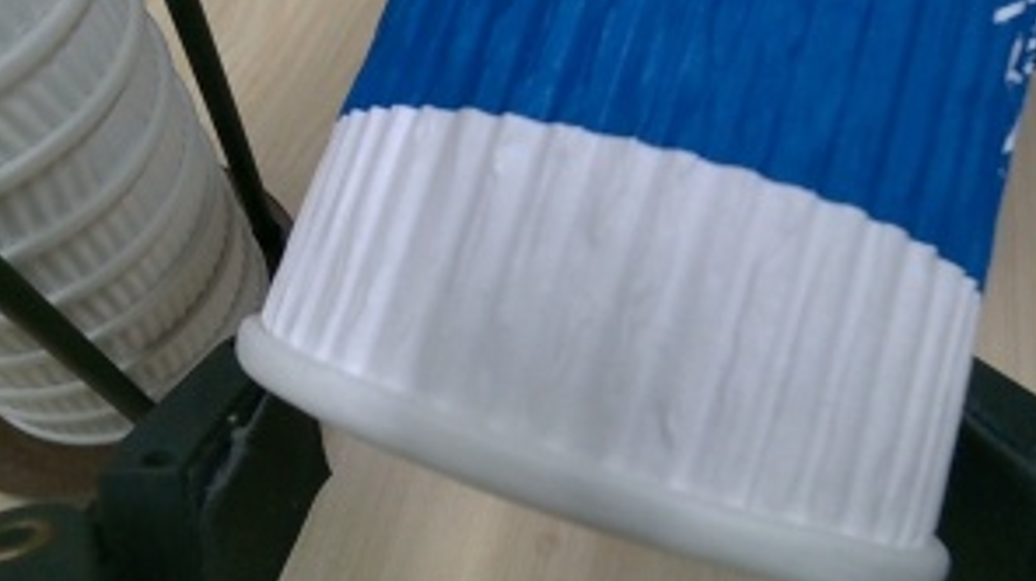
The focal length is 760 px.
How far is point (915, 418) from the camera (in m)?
0.061
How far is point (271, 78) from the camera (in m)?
0.270
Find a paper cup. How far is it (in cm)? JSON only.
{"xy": [624, 299], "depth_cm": 5.7}
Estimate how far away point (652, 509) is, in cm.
5.6
